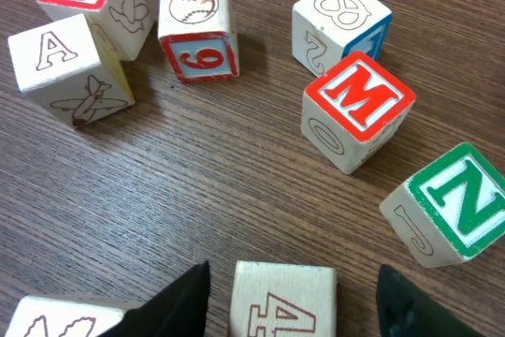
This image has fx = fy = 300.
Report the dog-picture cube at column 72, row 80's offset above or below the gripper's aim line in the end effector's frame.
54 mm up

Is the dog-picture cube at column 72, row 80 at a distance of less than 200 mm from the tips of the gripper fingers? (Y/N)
Y

